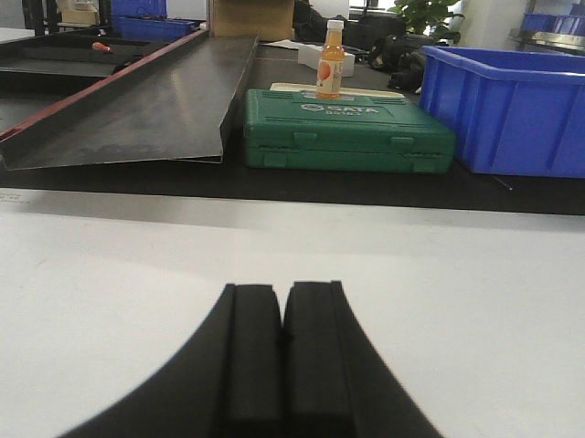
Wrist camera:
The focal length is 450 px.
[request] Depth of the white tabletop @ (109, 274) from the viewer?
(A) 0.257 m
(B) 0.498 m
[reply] B
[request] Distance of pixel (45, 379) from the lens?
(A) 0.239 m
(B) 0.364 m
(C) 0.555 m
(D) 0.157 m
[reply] B
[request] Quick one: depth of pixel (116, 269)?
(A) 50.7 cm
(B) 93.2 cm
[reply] A
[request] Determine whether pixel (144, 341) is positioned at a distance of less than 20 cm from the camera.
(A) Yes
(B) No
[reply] B
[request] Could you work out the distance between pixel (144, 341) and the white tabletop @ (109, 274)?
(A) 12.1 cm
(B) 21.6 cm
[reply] A
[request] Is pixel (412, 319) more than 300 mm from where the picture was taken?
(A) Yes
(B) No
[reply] A
